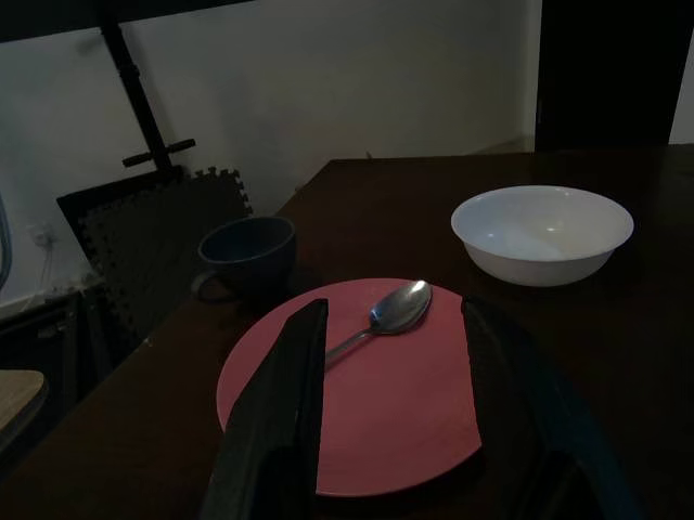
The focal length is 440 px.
* **farther of the plate at x=358, y=390 and the spot at x=336, y=285:** the spot at x=336, y=285
* **extra depth of the spot at x=182, y=496 over the spot at x=547, y=434:** 18.6 centimetres
* **the spot at x=504, y=351 observed depth:** 8.1 centimetres
